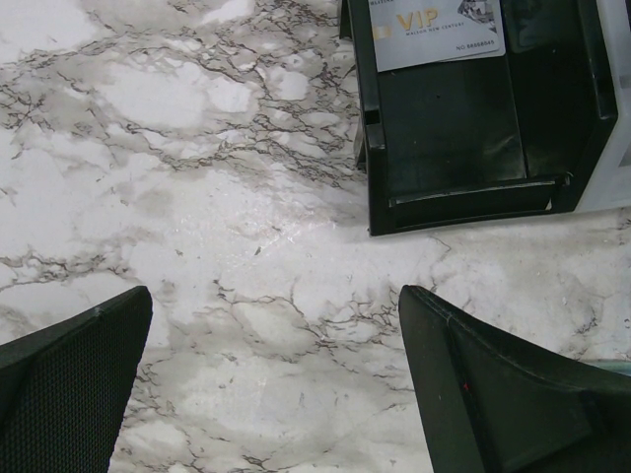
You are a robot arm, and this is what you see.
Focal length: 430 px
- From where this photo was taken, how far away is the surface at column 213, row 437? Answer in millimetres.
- Its depth is about 284 millimeters.
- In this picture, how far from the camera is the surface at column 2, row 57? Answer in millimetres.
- Close to 308 millimeters.
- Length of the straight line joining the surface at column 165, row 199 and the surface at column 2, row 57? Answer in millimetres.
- My estimate is 169 millimeters.
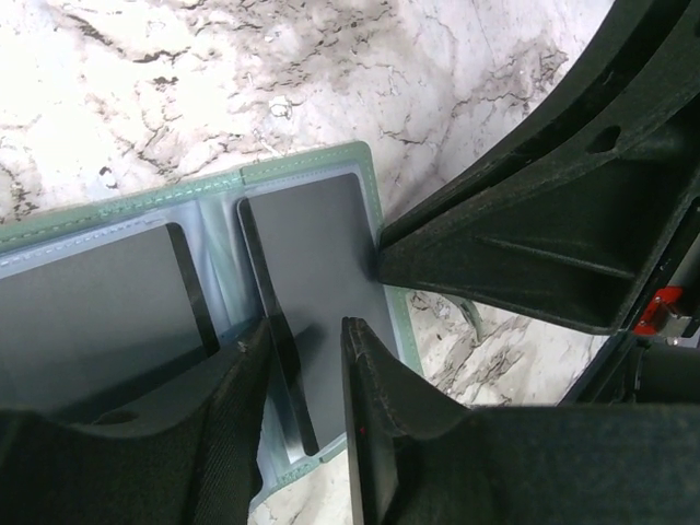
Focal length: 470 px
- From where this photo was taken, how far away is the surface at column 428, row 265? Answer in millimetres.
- Its depth is about 166 millimeters.
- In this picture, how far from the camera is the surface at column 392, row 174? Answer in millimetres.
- Close to 194 millimeters.
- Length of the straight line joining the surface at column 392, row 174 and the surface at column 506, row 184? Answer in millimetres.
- My estimate is 57 millimeters.
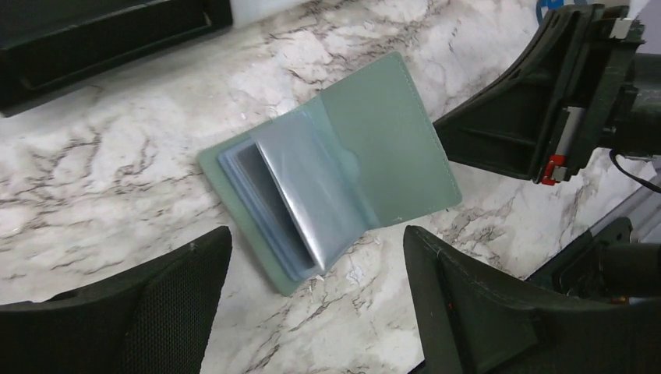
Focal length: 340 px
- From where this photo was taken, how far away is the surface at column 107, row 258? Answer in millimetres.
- Its depth is about 177 millimeters.
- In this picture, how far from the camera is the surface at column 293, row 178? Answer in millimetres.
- Close to 204 millimeters.
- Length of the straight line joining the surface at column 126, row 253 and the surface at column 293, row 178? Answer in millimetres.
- My estimate is 100 millimeters.
